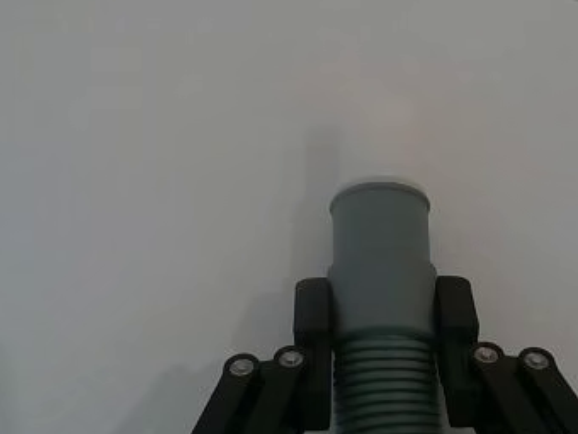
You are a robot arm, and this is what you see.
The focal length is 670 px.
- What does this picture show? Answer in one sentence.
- A black two-fingered gripper holds a grey-green tube, smooth at its end and ribbed lower down, in front of a plain pale surface.
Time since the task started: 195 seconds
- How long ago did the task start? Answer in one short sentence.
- The task started 195 seconds ago.
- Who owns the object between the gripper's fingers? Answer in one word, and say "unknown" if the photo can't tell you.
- Unknown
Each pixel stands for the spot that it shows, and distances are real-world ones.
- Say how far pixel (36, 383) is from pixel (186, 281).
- I'd say 4.7cm.
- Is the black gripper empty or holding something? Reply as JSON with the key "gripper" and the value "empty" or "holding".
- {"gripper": "holding"}
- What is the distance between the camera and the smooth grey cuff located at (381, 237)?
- It's 15.9cm away.
